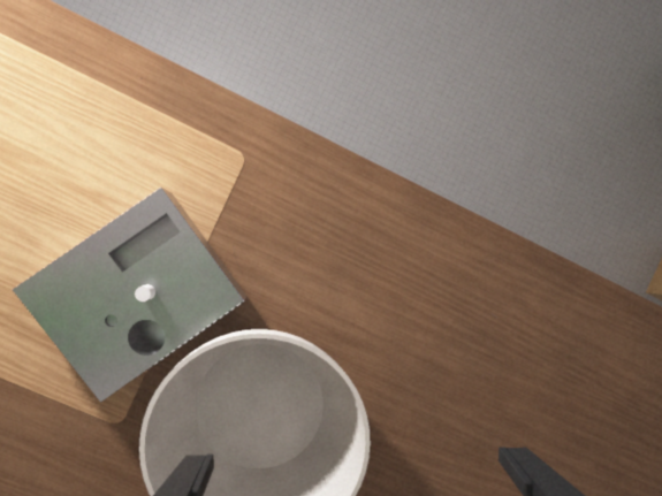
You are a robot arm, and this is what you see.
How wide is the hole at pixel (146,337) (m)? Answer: 0.030
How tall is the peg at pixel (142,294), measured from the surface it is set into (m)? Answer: 0.016
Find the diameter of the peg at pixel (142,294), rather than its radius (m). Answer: 0.012
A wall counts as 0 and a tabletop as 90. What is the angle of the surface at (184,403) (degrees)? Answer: 23
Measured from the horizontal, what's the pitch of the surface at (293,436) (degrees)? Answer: 0
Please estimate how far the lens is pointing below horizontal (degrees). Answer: 83
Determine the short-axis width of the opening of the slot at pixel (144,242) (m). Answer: 0.019
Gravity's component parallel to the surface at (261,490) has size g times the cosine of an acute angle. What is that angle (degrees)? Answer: 22
